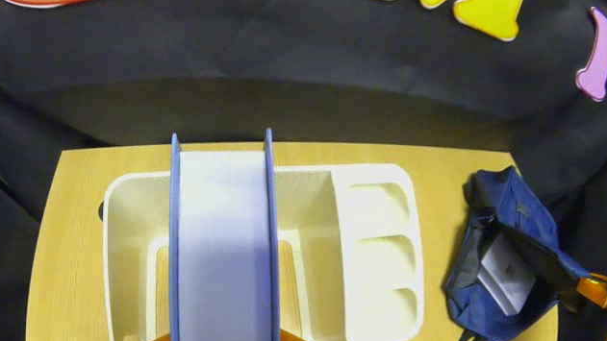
Let me know the depth of the surface at column 116, row 297. Use centimetres. Tell me briefly.
=> It's about 23.2 centimeters away.
Give an estimate of the distance between the surface at column 197, row 60 and the surface at column 290, row 57. Use centimetres. Tell me briefly.
=> ~12.0 centimeters
Report the depth value at the surface at column 452, row 157. Use centimetres. Tell me briefly.
=> Approximately 66.2 centimeters.
The surface at column 236, row 322: more than 20 centimeters from the lens or not?
=> Nope.
In this image, is the surface at column 172, row 13 over 20 centimeters away from the camera?
=> Yep.
